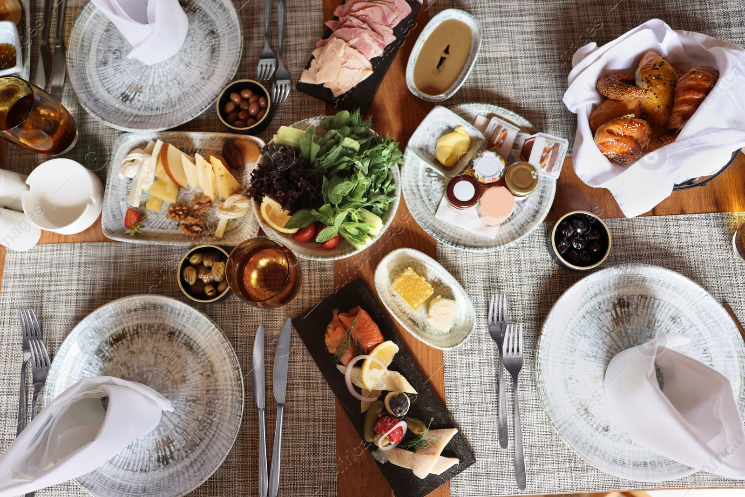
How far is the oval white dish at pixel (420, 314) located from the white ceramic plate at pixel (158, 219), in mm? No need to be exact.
About 353 mm, straight-line.
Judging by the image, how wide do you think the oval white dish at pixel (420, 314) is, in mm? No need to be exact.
Around 88 mm, I'd say.
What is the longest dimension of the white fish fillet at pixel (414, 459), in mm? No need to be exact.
It measures roughly 100 mm.
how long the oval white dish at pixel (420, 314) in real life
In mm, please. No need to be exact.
Somewhere around 144 mm.
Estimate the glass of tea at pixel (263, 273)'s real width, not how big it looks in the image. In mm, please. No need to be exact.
Close to 75 mm.
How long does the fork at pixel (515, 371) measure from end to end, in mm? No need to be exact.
It measures roughly 199 mm.
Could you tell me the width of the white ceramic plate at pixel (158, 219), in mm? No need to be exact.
My estimate is 185 mm.
